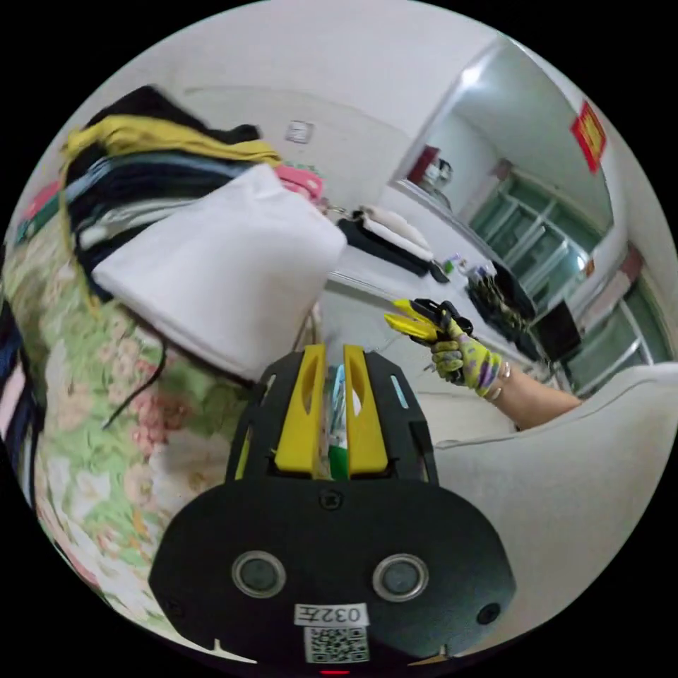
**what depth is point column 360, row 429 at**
0.074 meters.

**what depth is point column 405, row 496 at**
0.047 meters.

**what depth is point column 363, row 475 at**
0.061 meters.

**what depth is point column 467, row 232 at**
0.976 meters.

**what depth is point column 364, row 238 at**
0.739 meters.

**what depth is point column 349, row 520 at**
0.042 meters.

